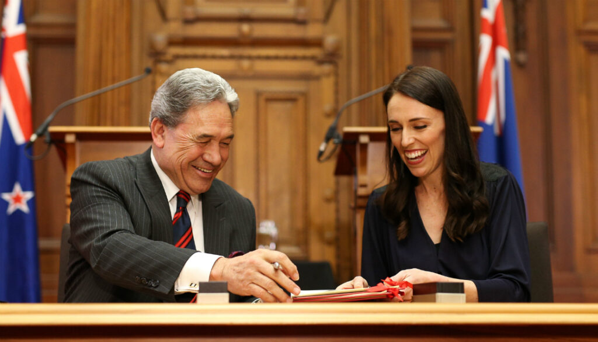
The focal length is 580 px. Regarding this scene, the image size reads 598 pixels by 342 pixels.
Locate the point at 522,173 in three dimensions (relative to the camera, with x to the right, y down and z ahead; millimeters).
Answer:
(1781, 23, 4590)

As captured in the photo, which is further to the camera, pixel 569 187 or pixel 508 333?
pixel 569 187

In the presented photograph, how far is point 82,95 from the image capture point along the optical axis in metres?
4.32

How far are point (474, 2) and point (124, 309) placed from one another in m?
4.39

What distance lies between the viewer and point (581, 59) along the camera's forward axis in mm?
4652

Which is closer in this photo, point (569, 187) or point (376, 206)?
point (376, 206)

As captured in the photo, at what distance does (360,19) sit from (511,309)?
396 cm

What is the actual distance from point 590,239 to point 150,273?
13.2 ft

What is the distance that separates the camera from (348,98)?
4.62 m

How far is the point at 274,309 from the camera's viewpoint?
90 centimetres

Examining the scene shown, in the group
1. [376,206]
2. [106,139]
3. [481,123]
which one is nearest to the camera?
[376,206]

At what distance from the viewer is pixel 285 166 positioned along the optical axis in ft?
15.0

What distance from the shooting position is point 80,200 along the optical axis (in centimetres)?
176

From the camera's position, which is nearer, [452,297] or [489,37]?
[452,297]

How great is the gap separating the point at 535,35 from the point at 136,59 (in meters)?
3.18

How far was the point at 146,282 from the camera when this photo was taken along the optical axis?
5.01ft

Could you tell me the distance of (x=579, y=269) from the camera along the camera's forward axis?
175 inches

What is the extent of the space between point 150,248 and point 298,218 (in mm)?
3025

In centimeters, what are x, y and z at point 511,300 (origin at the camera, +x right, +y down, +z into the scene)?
(65, 40, 177)

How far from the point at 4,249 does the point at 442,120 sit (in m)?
2.93

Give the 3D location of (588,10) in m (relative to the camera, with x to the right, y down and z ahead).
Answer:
(2.35, -1.31, 4.69)

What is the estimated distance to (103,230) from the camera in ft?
5.34

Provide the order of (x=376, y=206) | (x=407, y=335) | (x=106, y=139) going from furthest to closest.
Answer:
(x=106, y=139) → (x=376, y=206) → (x=407, y=335)
